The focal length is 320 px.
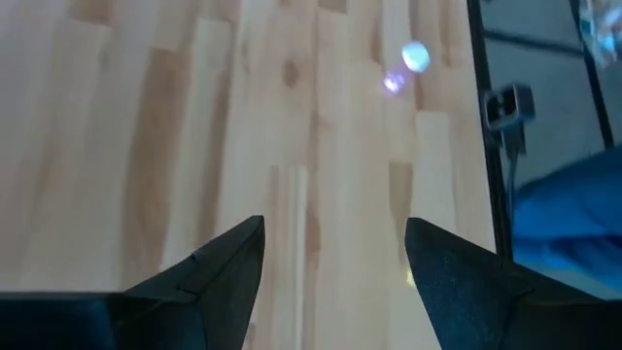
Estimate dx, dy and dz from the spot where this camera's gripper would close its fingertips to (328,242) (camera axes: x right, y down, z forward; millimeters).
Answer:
(6, 48, 216)

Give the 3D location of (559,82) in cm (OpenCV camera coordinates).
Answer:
(127.0, -49.4, 160.8)

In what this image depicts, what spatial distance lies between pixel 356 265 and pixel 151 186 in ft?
0.714

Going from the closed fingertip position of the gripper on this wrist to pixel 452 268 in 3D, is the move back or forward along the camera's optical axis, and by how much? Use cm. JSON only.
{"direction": "back", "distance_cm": 3.1}

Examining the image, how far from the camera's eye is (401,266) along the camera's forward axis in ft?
1.106

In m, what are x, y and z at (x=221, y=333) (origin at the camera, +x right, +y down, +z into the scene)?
(-0.020, 0.033, 0.067)

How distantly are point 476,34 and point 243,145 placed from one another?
14.30 inches

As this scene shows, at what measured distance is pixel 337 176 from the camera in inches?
13.54

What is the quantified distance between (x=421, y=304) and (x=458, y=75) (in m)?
0.293

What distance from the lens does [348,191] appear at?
13.49 inches

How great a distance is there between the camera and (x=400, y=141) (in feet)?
1.218

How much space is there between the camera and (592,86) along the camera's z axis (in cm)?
165.5

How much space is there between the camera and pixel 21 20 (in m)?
0.306

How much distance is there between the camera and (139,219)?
29.1cm

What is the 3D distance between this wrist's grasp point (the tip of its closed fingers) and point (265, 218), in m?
0.216

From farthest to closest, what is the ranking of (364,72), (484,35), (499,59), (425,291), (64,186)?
(499,59)
(484,35)
(364,72)
(64,186)
(425,291)

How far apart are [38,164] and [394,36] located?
1.349 feet

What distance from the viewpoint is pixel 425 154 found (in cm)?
37.5

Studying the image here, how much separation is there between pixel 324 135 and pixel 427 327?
0.232 m

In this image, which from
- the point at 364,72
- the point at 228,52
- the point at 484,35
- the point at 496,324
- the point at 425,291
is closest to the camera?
the point at 496,324

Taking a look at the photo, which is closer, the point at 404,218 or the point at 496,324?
the point at 496,324

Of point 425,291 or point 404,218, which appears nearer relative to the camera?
point 425,291

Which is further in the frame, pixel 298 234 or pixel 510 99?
pixel 510 99

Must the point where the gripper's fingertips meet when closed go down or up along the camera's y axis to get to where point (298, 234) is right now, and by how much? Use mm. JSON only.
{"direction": "down", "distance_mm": 39}

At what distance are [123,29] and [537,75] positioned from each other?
187.0 cm

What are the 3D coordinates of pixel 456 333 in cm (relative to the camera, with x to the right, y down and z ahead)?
(3.6, 3.9, 7.8)

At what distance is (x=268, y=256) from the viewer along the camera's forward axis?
12.17 inches
